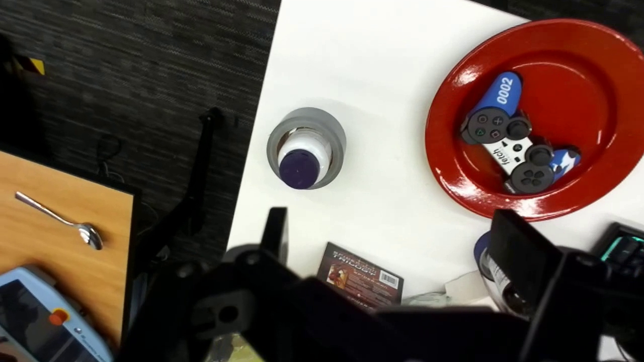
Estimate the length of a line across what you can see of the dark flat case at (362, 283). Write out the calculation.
True span ~ 13.9 cm
Opposite edges: (321, 262), (400, 302)
Span in the image = sqrt((400 - 321)**2 + (302 - 262)**2) = 89 px
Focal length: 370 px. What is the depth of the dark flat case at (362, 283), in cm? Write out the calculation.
Distance = focal length * true span / span in the image = 370 * 13.9 / 89 = 57.8 cm
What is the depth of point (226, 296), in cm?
10.9
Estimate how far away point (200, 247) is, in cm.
160.6
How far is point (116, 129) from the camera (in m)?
1.420
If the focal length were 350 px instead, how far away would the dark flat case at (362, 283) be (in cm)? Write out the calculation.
Distance = focal length * true span / span in the image = 350 * 13.9 / 89 = 54.7 cm
